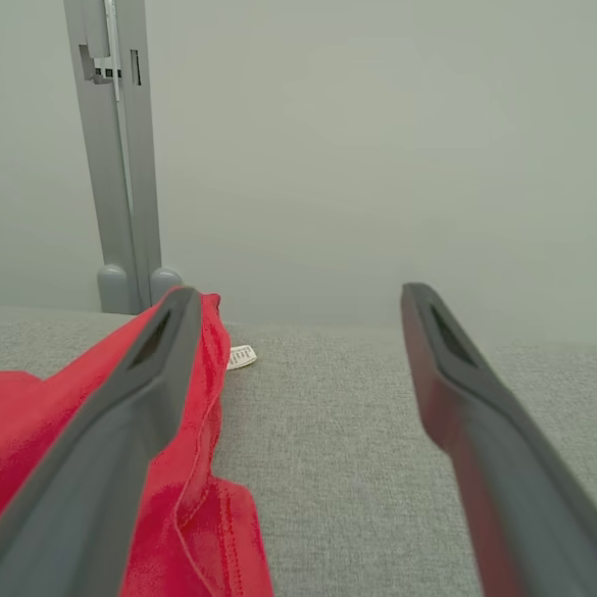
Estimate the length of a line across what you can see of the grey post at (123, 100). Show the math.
True size ≈ 8.0 cm
Edges: (78, 106), (150, 98)
Size in the image = √((150 − 78)² + (106 − 98)²) = 72 px
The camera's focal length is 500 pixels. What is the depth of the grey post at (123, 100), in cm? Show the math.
Depth = focal length × true size ÷ size in the image = 500 × 8.0 ÷ 72 = 55.6 cm
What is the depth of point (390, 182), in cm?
56.8
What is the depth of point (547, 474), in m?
0.07
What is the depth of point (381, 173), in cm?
56.4
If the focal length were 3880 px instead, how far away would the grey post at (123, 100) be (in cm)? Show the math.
Depth = focal length × true size ÷ size in the image = 3880 × 8.0 ÷ 72 = 431.1 cm
